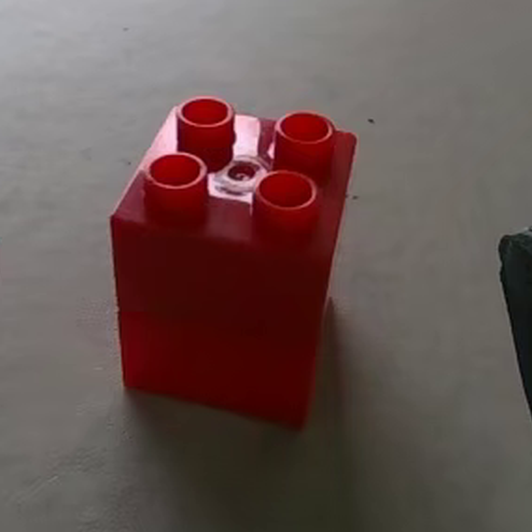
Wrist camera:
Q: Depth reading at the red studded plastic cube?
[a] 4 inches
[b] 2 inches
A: a
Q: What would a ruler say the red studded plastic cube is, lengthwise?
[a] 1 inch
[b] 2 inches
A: b
